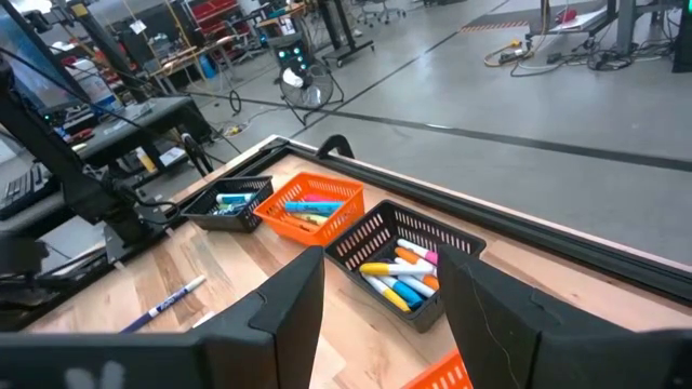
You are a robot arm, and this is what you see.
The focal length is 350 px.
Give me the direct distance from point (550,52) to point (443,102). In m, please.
Taking depth into account, point (550,52) and point (443,102) are 1.01 m apart.

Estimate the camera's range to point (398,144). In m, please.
From where the picture was taken, point (398,144) is about 2.50 m away.

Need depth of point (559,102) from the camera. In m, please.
From the viewpoint of this photo, point (559,102) is 2.24 m away.

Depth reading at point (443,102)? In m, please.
From the viewpoint of this photo, point (443,102) is 2.80 m away.

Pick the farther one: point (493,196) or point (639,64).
Between point (493,196) and point (639,64), the one lying at greater depth is point (639,64).

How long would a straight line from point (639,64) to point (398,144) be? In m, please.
The estimated distance from point (398,144) to point (639,64) is 1.64 m.

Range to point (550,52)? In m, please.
The camera is separated from point (550,52) by 2.88 m.

